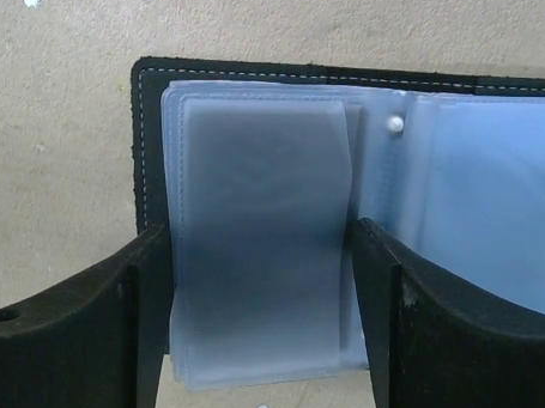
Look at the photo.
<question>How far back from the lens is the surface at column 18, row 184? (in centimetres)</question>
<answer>~15.6cm</answer>
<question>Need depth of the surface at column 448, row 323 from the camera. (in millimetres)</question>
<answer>~72mm</answer>
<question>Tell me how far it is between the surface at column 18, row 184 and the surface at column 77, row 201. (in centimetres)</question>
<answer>~2.0cm</answer>
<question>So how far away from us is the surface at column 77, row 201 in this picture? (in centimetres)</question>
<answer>~15.7cm</answer>
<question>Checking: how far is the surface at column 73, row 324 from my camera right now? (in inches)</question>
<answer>~2.8in</answer>
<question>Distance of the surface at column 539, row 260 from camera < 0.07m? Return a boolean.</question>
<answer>false</answer>
